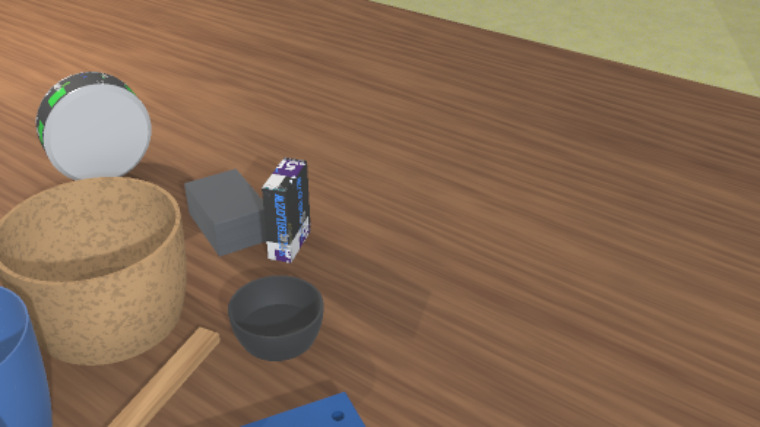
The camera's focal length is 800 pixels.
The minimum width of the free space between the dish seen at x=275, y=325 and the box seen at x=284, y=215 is 4.4 centimetres.
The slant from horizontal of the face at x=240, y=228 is 90 deg.
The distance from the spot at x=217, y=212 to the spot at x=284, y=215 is 5.6 centimetres.
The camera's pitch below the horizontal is 34 deg.
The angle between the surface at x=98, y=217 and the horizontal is 86 deg.
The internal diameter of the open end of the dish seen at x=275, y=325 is 5.5 centimetres.
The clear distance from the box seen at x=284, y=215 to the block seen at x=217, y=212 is 0.6 centimetres.
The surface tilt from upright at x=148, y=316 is 7 deg.
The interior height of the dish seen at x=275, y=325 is 2.0 centimetres.
